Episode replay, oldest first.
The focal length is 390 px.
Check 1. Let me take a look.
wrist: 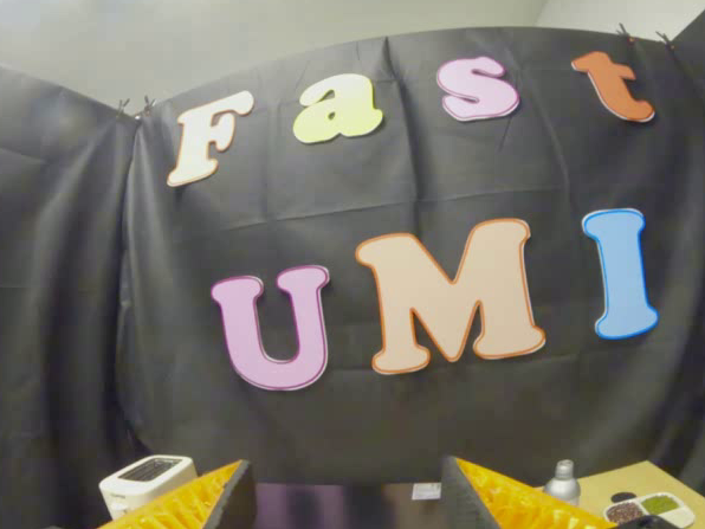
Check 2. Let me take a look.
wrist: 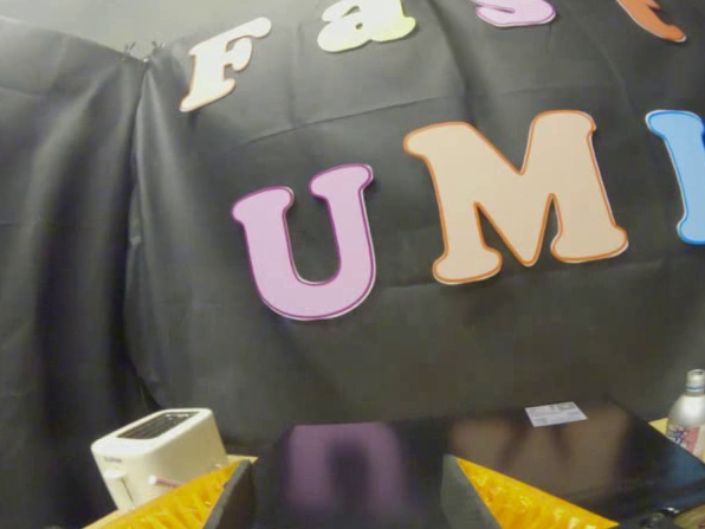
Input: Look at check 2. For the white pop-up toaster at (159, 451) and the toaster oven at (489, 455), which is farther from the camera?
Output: white pop-up toaster
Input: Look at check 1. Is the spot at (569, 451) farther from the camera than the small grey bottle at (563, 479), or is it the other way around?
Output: spot at (569, 451)
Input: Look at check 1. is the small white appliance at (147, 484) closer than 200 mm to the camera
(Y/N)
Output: N
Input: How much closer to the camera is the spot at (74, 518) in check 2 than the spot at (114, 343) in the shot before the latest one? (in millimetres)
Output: 436
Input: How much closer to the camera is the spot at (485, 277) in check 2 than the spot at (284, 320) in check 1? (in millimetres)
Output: 219
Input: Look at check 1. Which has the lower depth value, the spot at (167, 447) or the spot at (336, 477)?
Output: spot at (336, 477)
